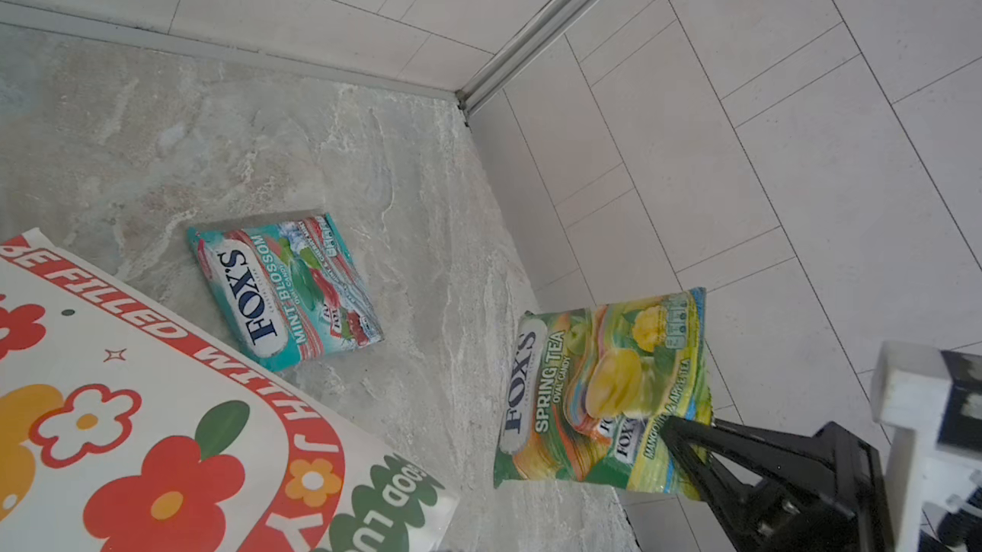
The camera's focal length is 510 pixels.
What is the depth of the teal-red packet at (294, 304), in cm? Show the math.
Real span ≈ 12.6 cm
Opposite edges: (261, 226), (316, 357)
Span in the image = √((316 − 261)² + (357 − 226)²) = 142 px
Distance from the camera = focal length × real span / span in the image = 510 × 12.6 / 142 = 45.3 cm
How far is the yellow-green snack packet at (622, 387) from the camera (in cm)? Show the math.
Real span ≈ 14.4 cm
Opposite edges: (509, 381), (709, 393)
Span in the image = √((709 − 509)² + (393 − 381)²) = 200 px
Distance from the camera = focal length × real span / span in the image = 510 × 14.4 / 200 = 36.7 cm
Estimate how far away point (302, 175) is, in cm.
54.3
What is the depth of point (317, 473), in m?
0.188
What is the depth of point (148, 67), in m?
0.468
